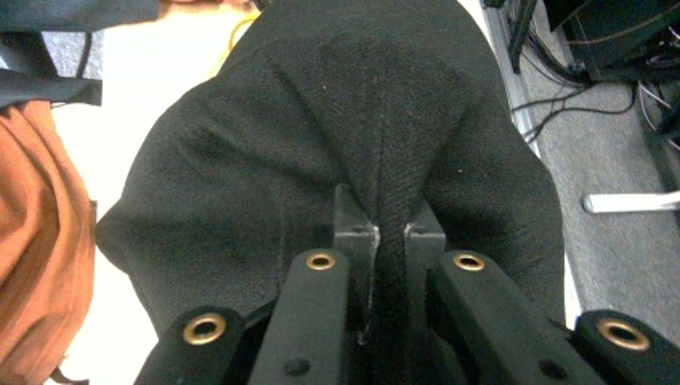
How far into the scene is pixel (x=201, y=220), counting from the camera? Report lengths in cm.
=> 14
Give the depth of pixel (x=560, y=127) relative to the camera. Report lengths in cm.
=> 144
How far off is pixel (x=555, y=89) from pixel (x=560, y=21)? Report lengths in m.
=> 0.26
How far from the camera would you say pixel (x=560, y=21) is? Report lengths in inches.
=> 55
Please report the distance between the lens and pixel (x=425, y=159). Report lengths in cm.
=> 10
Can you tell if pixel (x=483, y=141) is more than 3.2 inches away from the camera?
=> Yes.
